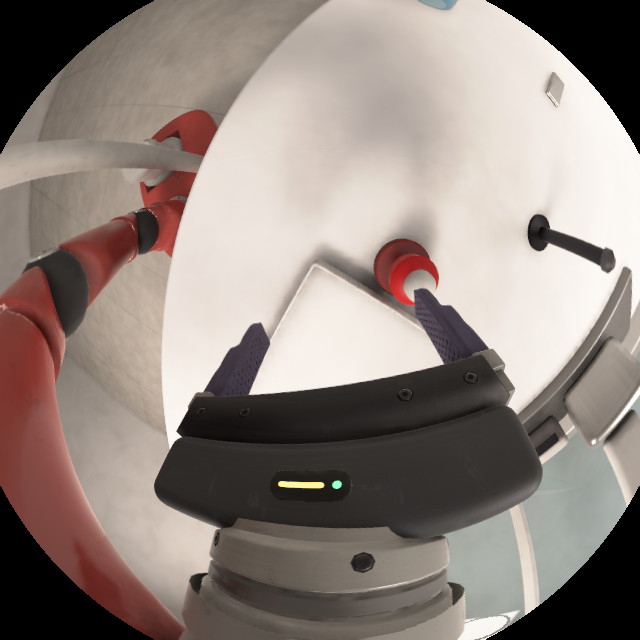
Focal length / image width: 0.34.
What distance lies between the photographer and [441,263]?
0.21m

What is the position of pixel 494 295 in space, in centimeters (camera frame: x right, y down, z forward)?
(23.2, -3.3, 22.2)

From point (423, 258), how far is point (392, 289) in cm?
4.0

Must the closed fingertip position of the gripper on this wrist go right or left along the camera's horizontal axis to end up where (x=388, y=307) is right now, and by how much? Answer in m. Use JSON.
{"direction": "right", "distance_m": 0.060}

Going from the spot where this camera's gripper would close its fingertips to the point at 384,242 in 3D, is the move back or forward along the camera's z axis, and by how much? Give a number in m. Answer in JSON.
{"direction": "forward", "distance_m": 0.056}

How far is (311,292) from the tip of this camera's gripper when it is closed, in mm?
95

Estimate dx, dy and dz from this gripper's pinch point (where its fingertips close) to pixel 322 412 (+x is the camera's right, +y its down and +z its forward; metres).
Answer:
(-0.012, 0.028, -0.094)

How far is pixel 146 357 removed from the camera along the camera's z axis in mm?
1483

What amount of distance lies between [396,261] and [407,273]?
0.070 feet

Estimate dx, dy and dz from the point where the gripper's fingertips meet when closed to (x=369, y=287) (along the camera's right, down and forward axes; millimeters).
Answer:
(43, -35, 83)

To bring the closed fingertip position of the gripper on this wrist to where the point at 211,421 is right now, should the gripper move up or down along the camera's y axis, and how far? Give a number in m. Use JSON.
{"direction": "down", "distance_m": 0.037}

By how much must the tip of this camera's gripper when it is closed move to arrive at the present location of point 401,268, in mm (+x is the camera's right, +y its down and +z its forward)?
(56, -42, 18)

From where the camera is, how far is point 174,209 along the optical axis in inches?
17.06

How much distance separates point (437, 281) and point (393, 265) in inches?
1.69

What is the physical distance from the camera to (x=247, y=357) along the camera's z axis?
0.13 m

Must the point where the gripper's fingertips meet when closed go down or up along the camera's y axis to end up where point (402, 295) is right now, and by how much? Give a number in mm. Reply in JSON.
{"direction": "up", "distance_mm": 20}

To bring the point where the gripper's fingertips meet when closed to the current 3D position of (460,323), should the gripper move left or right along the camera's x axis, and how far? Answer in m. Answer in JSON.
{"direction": "right", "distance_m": 0.057}

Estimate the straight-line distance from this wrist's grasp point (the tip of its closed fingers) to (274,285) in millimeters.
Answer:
117

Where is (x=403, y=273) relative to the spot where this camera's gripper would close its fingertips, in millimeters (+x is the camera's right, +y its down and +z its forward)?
(58, -38, 18)

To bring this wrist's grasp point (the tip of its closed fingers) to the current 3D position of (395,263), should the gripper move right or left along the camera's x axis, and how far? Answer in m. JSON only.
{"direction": "right", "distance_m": 0.056}
